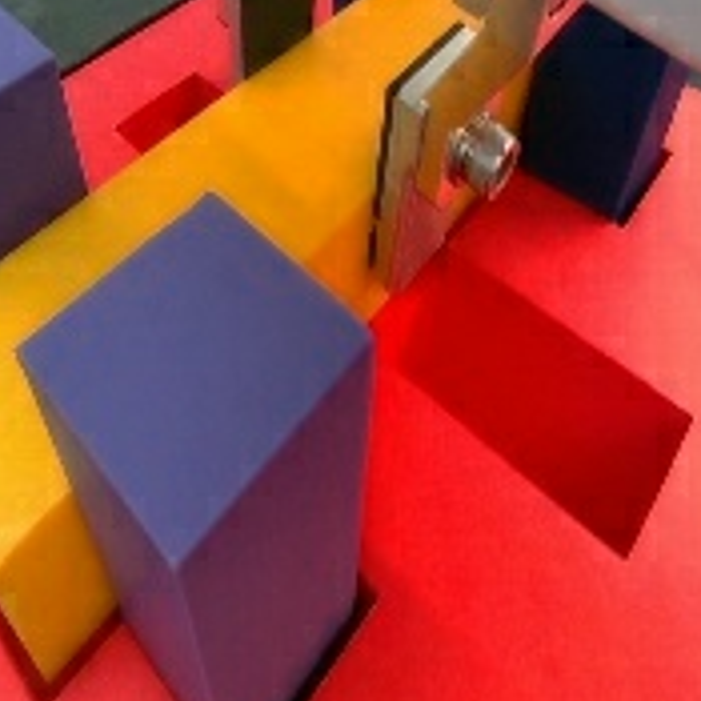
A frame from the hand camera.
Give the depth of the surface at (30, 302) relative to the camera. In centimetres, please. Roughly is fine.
I'd estimate 10 cm.
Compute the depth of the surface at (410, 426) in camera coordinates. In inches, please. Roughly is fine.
It's roughly 5 in from the lens.
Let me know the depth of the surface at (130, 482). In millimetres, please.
It's about 63 mm away.
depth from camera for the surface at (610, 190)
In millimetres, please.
Depth: 166 mm.
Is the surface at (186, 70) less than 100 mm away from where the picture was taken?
Nope
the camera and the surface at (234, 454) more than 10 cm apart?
Nope
